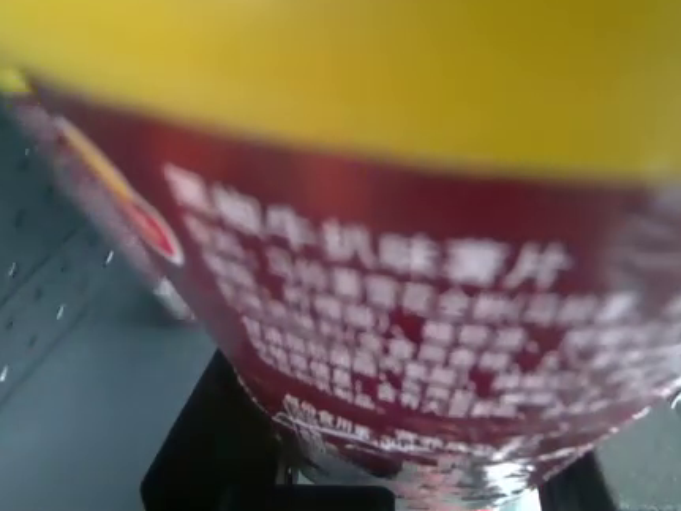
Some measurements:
Query: Report the depth value at the spot at pixel (119, 405).
Result: Approx. 329 mm
Query: Report the depth value at the spot at pixel (128, 315).
Result: Approx. 365 mm
Query: Report the depth value at the spot at pixel (101, 340).
Result: Approx. 354 mm
Query: Report the depth value at the spot at pixel (57, 389).
Result: Approx. 338 mm
Query: Report the depth value at the spot at pixel (86, 323).
Result: Approx. 363 mm
Query: Report the depth value at the spot at pixel (131, 402).
Result: Approx. 330 mm
Query: Need depth of the spot at pixel (117, 277) from the camera.
Result: Approx. 384 mm
